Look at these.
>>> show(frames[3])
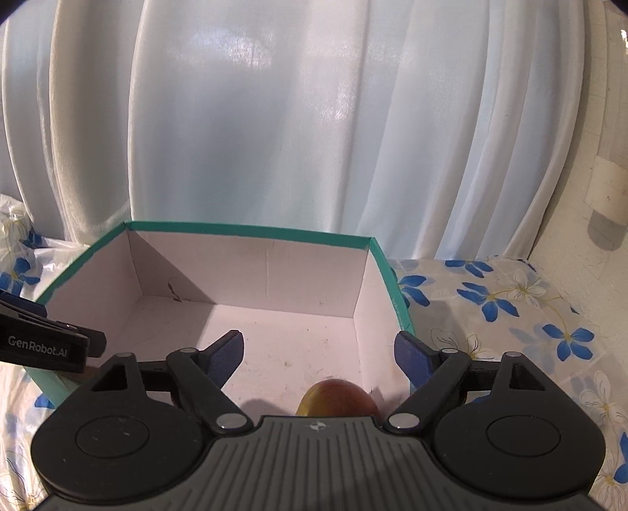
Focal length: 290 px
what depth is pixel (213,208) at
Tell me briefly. It's roughly 15.3 inches from the lens.
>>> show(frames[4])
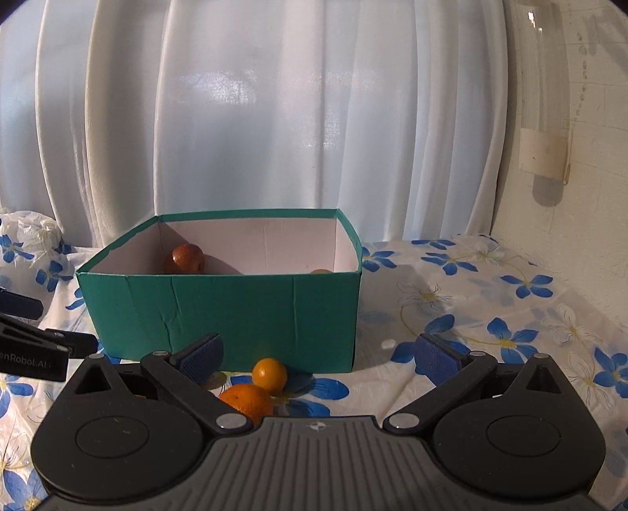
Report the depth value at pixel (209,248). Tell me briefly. Looks like 16.5 inches.
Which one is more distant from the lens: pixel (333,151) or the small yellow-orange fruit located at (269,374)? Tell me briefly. Farther: pixel (333,151)
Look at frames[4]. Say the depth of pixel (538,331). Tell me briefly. Looks like 11.9 inches.
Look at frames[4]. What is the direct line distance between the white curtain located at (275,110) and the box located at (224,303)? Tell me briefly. roughly 14.5 inches
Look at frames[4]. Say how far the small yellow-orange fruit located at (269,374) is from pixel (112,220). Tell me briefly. About 18.2 inches, straight-line.
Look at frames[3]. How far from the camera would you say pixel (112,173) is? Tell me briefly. 13.3 inches from the camera.
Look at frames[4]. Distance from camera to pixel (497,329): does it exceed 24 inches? No.
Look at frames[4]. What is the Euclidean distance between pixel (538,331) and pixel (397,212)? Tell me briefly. The distance is about 13.7 inches.
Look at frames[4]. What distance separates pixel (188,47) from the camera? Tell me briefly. Its depth is about 13.9 inches.
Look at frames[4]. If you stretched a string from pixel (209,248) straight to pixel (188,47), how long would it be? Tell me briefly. About 13.7 inches apart.
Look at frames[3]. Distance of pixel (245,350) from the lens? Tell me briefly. Its depth is about 11.1 inches.
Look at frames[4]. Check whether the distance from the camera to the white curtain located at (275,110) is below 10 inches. No.
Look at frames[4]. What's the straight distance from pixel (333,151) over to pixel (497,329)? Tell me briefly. It comes to 15.3 inches.
